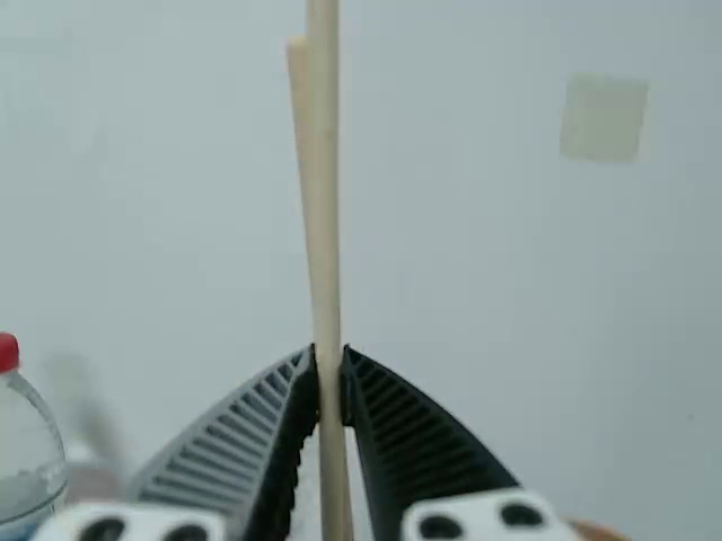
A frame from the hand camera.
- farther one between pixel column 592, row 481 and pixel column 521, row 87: pixel column 592, row 481
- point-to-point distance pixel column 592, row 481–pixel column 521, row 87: 31.3 centimeters
